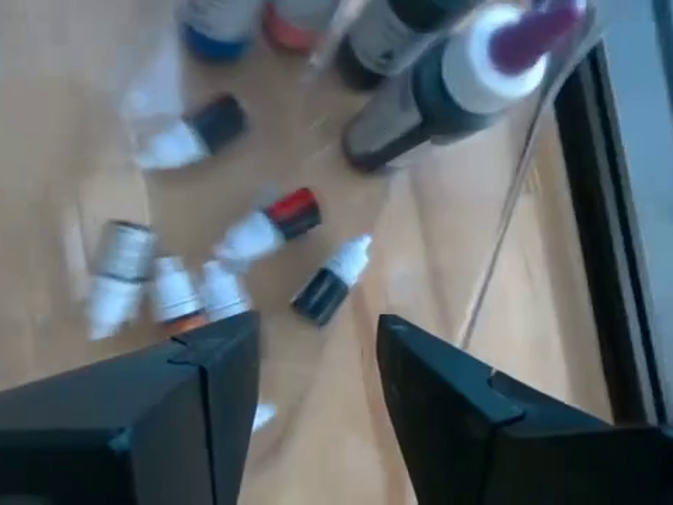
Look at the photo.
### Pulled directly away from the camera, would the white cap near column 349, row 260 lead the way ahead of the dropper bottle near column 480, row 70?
yes

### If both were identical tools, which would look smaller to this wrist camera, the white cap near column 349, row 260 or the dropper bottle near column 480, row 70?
the white cap

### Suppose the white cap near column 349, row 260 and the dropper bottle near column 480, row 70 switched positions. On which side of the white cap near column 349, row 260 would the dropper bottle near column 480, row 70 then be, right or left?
left

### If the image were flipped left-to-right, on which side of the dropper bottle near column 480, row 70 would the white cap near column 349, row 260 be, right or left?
right

